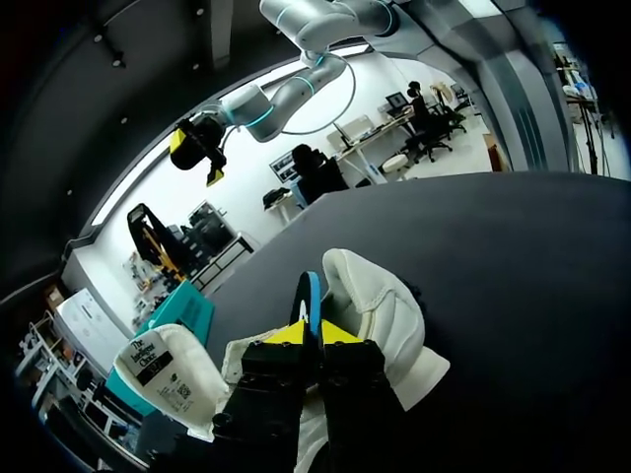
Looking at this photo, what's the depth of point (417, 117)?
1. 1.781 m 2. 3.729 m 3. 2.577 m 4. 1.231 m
3
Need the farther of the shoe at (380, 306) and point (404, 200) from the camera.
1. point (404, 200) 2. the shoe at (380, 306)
1
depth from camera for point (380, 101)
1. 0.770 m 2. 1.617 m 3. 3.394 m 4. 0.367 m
3
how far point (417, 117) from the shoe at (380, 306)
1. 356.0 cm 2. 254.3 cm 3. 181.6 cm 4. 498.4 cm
1
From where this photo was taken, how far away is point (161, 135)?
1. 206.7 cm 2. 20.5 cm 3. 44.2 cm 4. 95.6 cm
1
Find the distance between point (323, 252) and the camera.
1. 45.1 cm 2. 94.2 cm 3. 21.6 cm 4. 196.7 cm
1
